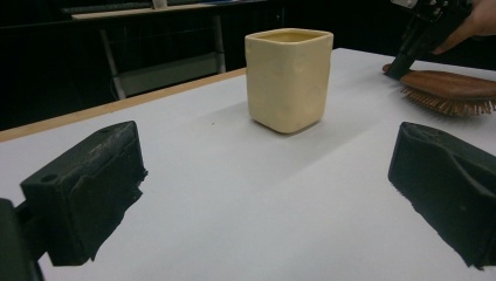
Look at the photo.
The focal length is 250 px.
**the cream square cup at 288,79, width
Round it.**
10 cm, roughly.

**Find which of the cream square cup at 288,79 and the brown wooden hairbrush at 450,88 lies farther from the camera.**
The brown wooden hairbrush lies farther out.

